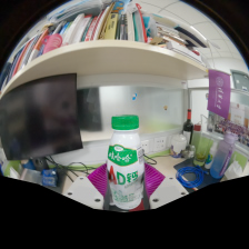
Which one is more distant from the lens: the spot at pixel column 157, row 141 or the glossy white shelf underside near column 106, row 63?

the spot at pixel column 157, row 141

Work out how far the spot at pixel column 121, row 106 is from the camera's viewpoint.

48.0 centimetres

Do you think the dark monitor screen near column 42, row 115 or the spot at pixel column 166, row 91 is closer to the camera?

the dark monitor screen near column 42, row 115

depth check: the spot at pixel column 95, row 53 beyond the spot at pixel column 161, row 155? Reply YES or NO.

NO

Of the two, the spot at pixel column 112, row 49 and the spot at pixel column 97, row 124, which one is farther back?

the spot at pixel column 97, row 124

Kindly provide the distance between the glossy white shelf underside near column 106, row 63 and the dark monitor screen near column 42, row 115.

30.9 centimetres

